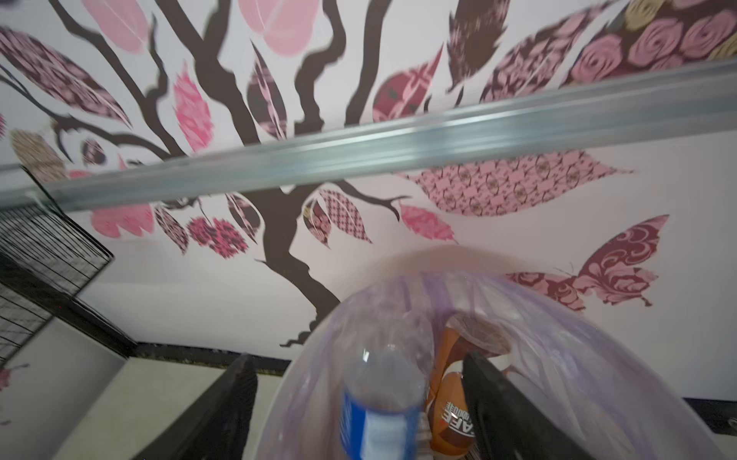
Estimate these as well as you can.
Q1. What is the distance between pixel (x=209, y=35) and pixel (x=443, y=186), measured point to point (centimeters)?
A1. 22.9 centimeters.

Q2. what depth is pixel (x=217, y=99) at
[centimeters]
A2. 23.0 centimeters.

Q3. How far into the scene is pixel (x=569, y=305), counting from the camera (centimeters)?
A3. 33.3 centimeters.

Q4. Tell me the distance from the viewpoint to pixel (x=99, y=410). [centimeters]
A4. 54.6 centimeters.

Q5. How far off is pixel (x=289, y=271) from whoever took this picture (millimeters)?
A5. 392 millimeters.

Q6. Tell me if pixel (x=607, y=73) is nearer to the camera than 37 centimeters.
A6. Yes.

